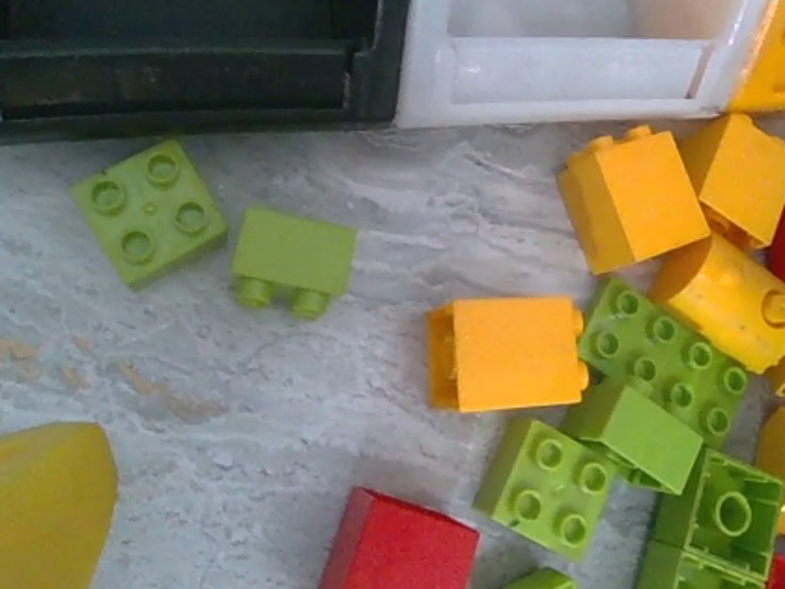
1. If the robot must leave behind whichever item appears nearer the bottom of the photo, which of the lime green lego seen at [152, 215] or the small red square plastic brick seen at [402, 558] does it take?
the lime green lego
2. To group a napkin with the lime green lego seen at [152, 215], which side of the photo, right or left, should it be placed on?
left
